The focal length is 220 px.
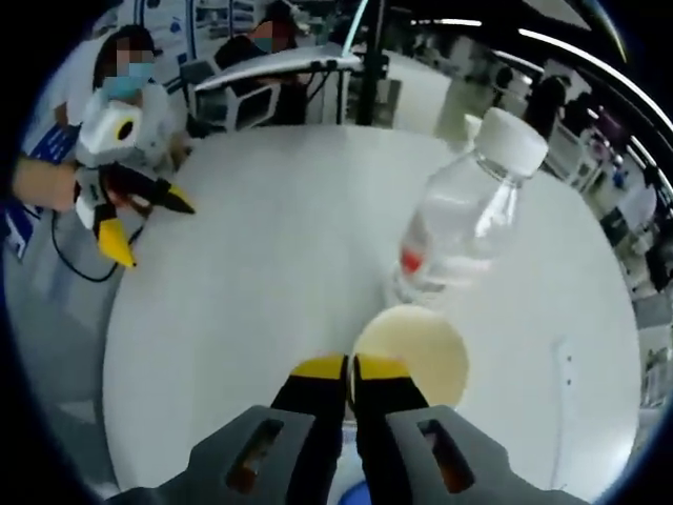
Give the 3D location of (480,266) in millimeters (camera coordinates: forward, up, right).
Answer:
(105, -6, 72)

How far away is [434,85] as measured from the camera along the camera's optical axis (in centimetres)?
121.4

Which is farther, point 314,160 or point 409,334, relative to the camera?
point 314,160

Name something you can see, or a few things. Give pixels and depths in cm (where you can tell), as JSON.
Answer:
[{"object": "white desk", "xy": [263, 262], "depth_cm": 21.4}, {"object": "cream cup", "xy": [412, 352]}, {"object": "water bottle", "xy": [461, 216]}]

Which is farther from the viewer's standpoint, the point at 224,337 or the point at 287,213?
the point at 287,213

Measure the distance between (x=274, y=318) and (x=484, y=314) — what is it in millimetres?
211

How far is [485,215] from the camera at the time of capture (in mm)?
85

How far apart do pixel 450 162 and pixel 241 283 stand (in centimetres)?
38.8

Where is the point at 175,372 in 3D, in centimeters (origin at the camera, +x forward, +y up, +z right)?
(14.1, -10.9, -16.1)

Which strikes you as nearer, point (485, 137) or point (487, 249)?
point (485, 137)

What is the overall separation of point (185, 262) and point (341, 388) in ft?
0.736

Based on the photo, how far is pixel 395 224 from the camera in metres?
0.255

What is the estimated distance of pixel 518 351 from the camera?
0.175 metres

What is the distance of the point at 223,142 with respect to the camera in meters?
0.344

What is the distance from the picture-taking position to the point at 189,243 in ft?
0.714

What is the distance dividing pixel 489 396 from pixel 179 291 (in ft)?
1.091

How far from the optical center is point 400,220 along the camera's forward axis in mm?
259

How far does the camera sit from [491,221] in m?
0.087
